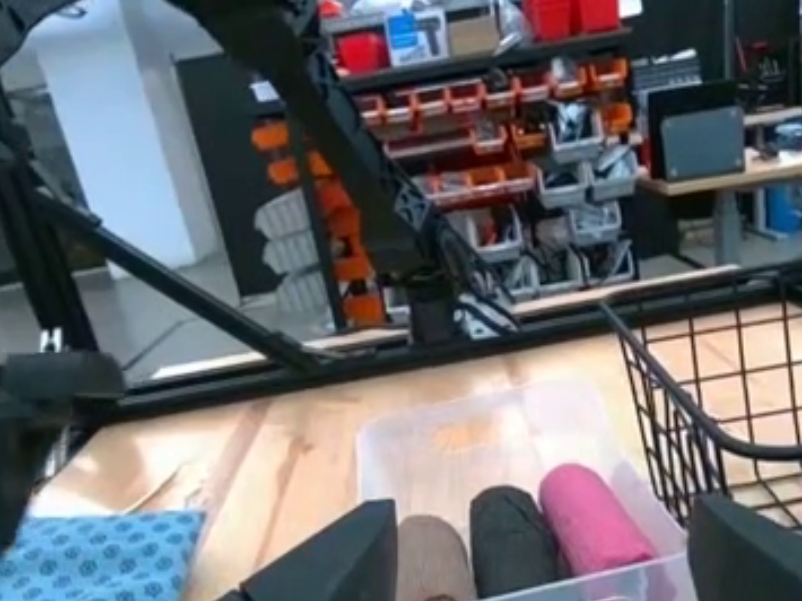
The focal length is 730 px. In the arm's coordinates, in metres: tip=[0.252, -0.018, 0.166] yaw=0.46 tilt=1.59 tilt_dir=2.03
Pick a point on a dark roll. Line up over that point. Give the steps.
Dark roll: at (509, 554)
Going straight down, the gripper lands: below the image
Gap right in the image ~ -0.015 m
Gap up in the image ~ 0.209 m
Image right, in the arm's axes = (cos(yaw), sin(yaw)) = (cos(0.46), sin(0.46)) = (0.896, 0.444)
Image up, in the arm's axes = (-sin(yaw), cos(yaw)) = (-0.444, 0.896)
Move = gap right * image right + gap up * image up = -0.015 * (0.896, 0.444) + 0.209 * (-0.444, 0.896) = (-0.106, 0.181) m
Goal = tip + move = (0.252, -0.018) + (-0.106, 0.181) = (0.146, 0.163) m
Distance to move = sqrt((-0.106)**2 + 0.181**2) = 0.210 m
Lined up before the move (within 0.02 m)? 0.210 >= 0.02, so no
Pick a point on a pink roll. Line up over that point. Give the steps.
Pink roll: at (593, 545)
Going straight down, the gripper lands: below the image
Gap right in the image ~ 0.026 m
Gap up in the image ~ 0.203 m
Image right, in the arm's axes = (cos(yaw), sin(yaw)) = (cos(0.46), sin(0.46)) = (0.896, 0.444)
Image up, in the arm's axes = (-sin(yaw), cos(yaw)) = (-0.444, 0.896)
Move = gap right * image right + gap up * image up = 0.026 * (0.896, 0.444) + 0.203 * (-0.444, 0.896) = (-0.067, 0.193) m
Goal = tip + move = (0.252, -0.018) + (-0.067, 0.193) = (0.185, 0.175) m
Distance to move = sqrt((-0.067)**2 + 0.193**2) = 0.204 m
Lined up before the move (within 0.02 m)? 0.204 >= 0.02, so no
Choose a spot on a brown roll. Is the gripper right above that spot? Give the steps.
Brown roll: at (421, 565)
Going straight down, the gripper lands: below the image
Gap right in the image ~ -0.054 m
Gap up in the image ~ 0.197 m
Image right, in the arm's axes = (cos(yaw), sin(yaw)) = (cos(0.46), sin(0.46)) = (0.896, 0.444)
Image up, in the arm's axes = (-sin(yaw), cos(yaw)) = (-0.444, 0.896)
Move = gap right * image right + gap up * image up = -0.054 * (0.896, 0.444) + 0.197 * (-0.444, 0.896) = (-0.136, 0.153) m
Goal = tip + move = (0.252, -0.018) + (-0.136, 0.153) = (0.116, 0.135) m
Distance to move = sqrt((-0.136)**2 + 0.153**2) = 0.205 m
Lined up (within 0.02 m)? 0.205 >= 0.02, so no
